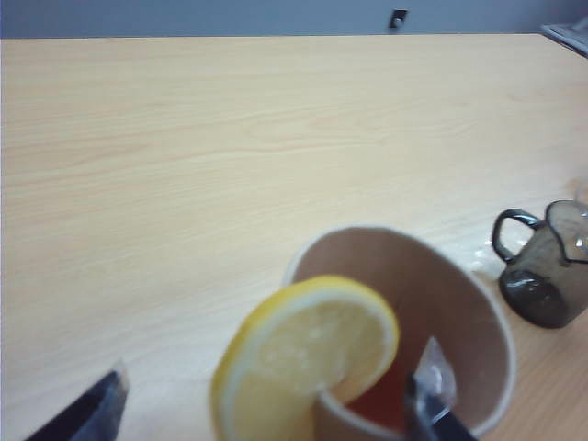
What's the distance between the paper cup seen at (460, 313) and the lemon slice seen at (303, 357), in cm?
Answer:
7.1 centimetres.
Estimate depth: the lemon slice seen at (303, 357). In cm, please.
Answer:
10.4 centimetres.
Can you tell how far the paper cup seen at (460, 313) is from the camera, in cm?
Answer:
14.8 centimetres.
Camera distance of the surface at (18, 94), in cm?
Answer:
32.6 centimetres.
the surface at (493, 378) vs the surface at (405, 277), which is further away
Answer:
The surface at (405, 277).
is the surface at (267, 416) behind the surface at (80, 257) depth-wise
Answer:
No.
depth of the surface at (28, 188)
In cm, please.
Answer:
25.9 centimetres.
